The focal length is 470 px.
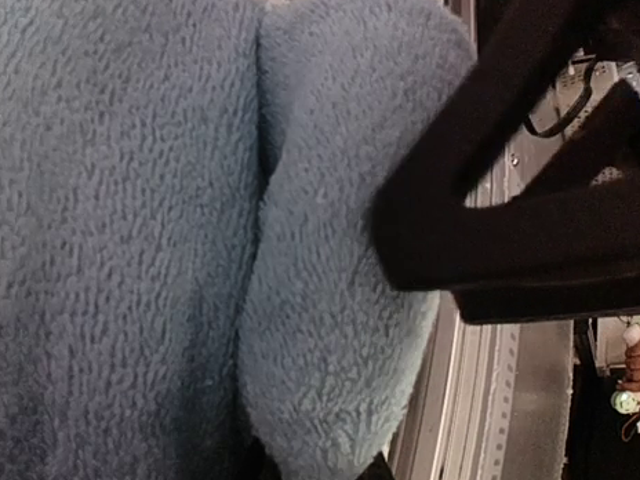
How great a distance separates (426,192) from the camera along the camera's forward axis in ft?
0.216

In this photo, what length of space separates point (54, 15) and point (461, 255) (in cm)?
7.4

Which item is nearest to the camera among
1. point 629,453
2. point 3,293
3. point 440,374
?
point 3,293

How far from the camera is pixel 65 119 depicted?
0.214 ft

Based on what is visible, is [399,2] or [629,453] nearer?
[399,2]

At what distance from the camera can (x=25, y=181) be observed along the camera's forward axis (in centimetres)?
6.0

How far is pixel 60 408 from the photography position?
62 millimetres

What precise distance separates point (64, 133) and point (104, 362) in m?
0.037

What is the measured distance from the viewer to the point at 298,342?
2.88 inches

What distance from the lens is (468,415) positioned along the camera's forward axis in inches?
9.21

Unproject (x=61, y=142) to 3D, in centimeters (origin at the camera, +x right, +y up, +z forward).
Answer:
(-4.1, 1.5, 6.5)

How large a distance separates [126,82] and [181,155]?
0.017m

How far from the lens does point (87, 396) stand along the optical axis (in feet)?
0.214

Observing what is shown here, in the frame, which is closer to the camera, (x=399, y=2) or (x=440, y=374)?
(x=399, y=2)

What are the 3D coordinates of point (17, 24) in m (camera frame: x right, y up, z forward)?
(-0.048, 0.034, 0.059)

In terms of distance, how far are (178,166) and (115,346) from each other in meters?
0.033

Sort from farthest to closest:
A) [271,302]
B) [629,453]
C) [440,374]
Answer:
[629,453], [440,374], [271,302]

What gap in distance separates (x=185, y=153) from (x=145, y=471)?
0.057 meters

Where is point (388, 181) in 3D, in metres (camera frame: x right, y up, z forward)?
(0.010, 0.009, 0.070)

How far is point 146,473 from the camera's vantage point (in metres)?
0.071

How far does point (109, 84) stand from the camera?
0.072m

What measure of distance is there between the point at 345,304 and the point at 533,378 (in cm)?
36.1

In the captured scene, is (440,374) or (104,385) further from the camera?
(440,374)
